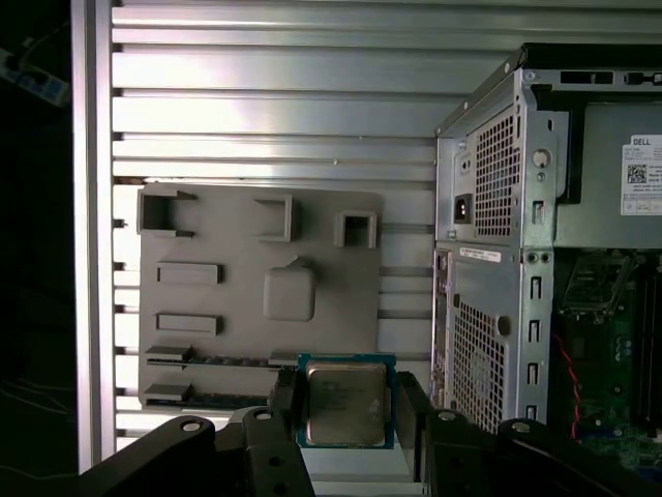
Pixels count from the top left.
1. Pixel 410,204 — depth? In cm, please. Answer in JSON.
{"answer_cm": 37.5}
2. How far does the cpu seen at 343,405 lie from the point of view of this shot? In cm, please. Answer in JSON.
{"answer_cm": 15.4}
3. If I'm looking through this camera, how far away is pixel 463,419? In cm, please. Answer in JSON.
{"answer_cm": 10.8}
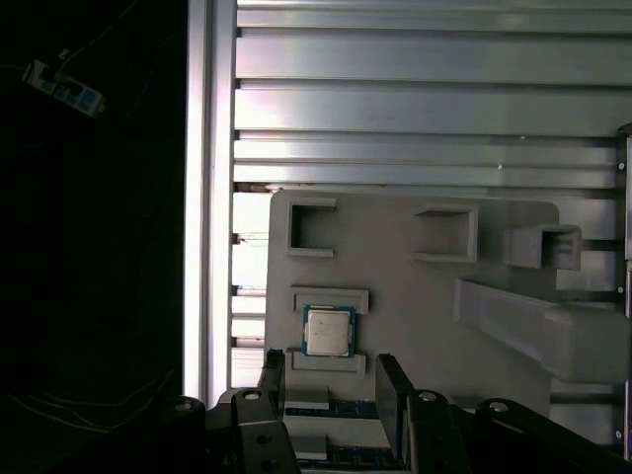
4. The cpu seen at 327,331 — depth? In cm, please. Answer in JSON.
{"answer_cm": 28.1}
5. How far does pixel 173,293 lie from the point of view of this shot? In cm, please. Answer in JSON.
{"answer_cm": 113.3}
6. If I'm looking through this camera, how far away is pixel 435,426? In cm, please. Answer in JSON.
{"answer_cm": 9.4}
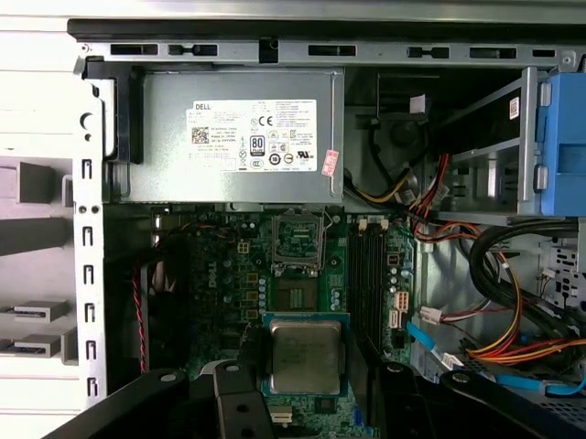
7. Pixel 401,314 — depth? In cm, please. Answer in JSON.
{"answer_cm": 35.9}
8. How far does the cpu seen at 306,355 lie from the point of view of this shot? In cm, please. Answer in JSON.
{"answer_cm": 15.5}
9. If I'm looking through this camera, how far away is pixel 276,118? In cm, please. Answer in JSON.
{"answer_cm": 21.6}
